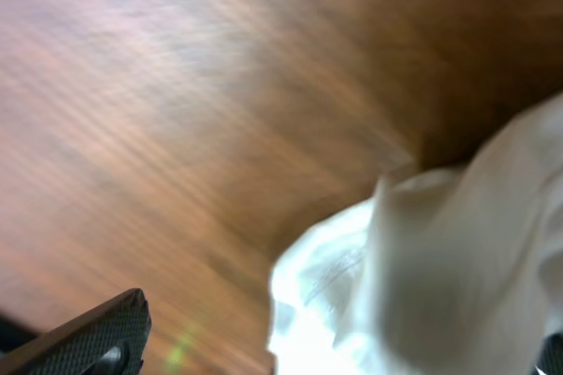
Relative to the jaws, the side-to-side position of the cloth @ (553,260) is 2.1 in to the right.
